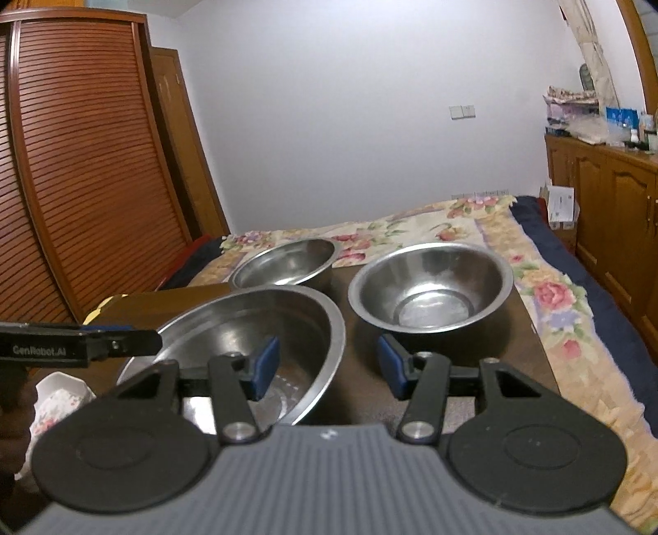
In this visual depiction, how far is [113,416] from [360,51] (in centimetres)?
214.8

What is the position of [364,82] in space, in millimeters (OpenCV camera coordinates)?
(211, -1227, 1704)

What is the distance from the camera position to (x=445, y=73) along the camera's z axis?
154.4 centimetres

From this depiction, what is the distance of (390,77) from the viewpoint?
165.0cm

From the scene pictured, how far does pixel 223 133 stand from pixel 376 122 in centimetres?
116.4

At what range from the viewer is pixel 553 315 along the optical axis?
52.8 cm

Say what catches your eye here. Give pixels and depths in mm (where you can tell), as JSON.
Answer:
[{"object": "white floral dish", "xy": [56, 399]}, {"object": "medium bowl", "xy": [288, 264], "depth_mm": 369}, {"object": "slatted wooden wardrobe", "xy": [82, 165], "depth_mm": 791}, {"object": "large bowl", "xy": [246, 329], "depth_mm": 219}]

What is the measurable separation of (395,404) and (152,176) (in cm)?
138.1

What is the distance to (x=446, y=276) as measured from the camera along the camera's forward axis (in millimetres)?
264

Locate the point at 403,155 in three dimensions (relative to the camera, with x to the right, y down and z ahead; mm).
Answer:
(474, -767, 1881)

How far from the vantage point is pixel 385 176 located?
6.481 ft

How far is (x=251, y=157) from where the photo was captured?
2137 mm

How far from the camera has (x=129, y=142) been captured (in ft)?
3.293

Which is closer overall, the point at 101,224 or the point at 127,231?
the point at 101,224

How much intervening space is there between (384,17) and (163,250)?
1915 mm

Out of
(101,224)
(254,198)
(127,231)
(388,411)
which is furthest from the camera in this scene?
(254,198)

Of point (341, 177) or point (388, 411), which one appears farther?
point (341, 177)

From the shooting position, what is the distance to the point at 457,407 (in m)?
0.154
